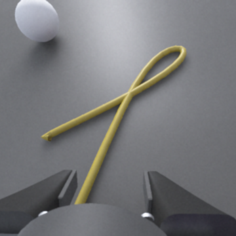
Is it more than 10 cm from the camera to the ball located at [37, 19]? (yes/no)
Yes
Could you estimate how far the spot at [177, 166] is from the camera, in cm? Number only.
13.1
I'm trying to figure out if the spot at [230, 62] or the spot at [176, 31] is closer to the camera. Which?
spot at [230, 62]
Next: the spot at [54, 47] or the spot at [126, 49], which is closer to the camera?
spot at [126, 49]
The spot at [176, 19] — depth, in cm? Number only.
24.4
